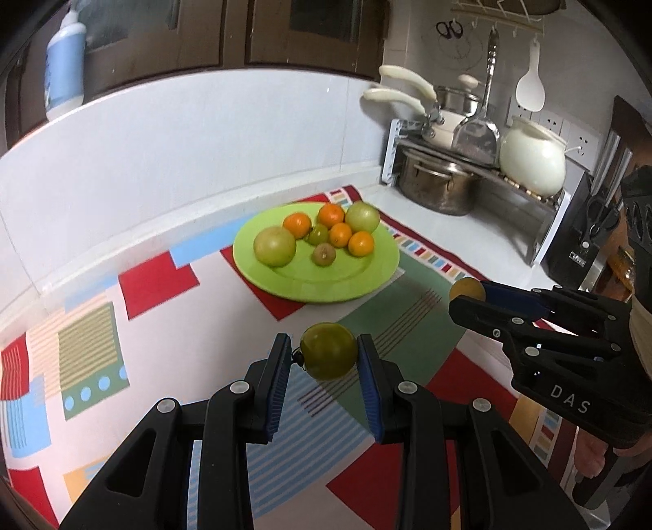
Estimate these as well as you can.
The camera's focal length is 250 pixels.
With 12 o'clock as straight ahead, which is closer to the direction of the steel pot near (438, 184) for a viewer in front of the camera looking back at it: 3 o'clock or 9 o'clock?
9 o'clock
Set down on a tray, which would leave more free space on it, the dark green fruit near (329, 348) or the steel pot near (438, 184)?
the dark green fruit
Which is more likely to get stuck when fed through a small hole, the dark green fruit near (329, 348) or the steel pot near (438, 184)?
the steel pot
